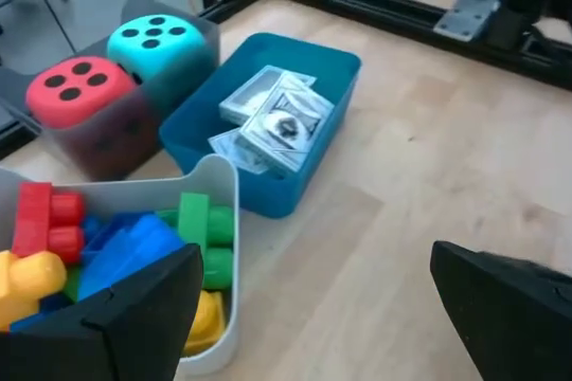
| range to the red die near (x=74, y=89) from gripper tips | 0.277 m |
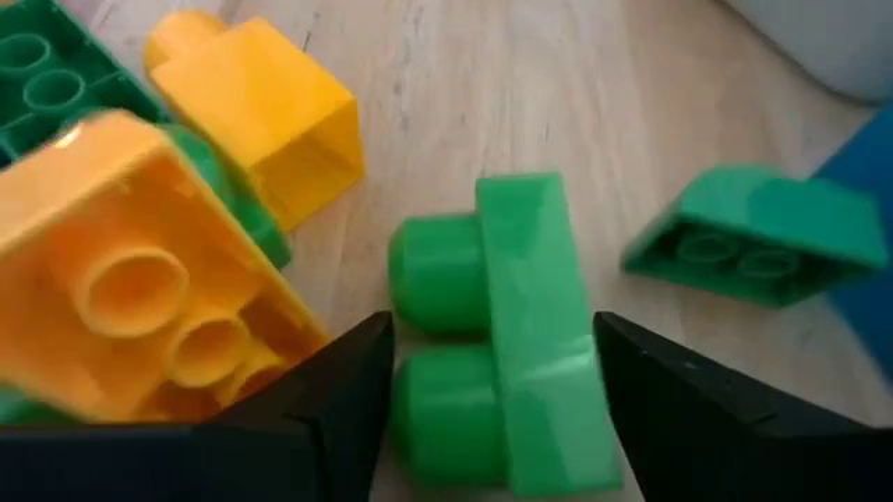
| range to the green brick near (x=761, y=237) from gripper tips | 0.064 m |
